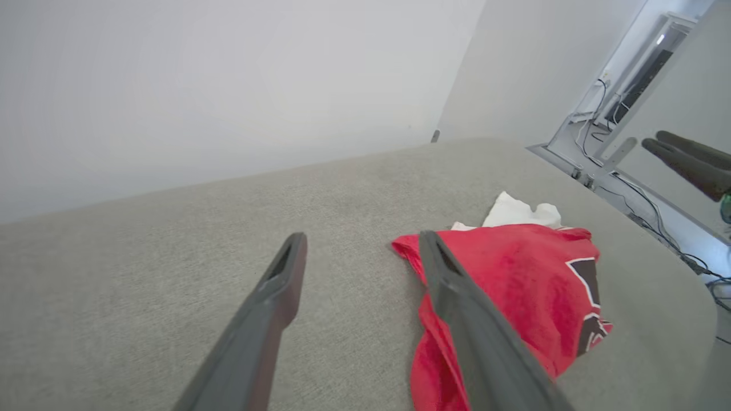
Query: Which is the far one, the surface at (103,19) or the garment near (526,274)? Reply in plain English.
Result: The surface at (103,19), by depth.
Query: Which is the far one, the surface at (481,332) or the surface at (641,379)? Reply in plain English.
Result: The surface at (641,379), by depth.
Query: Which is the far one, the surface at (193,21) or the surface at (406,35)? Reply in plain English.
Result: The surface at (406,35), by depth.
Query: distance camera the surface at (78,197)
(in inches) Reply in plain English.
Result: Its depth is about 15.8 inches.
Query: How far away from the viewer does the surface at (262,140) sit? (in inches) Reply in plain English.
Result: It's about 20.3 inches away.
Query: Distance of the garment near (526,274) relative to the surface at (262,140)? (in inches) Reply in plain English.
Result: I get 18.1 inches.
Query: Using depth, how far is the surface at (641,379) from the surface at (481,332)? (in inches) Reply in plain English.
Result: About 15.1 inches.
